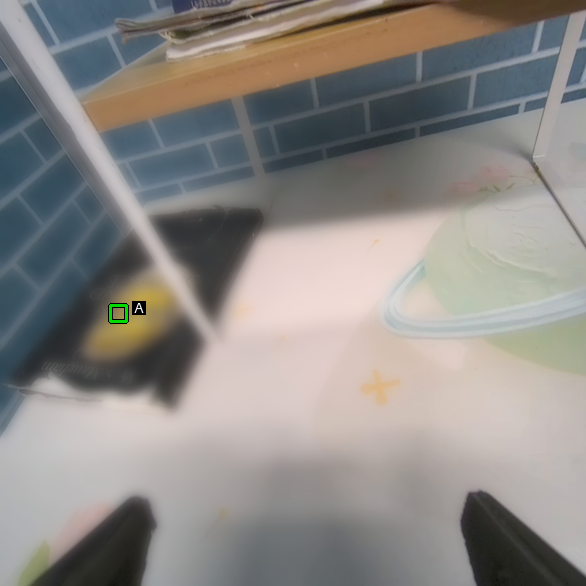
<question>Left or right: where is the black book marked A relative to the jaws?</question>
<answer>left</answer>
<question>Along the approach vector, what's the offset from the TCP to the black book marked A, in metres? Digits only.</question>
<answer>0.194</answer>
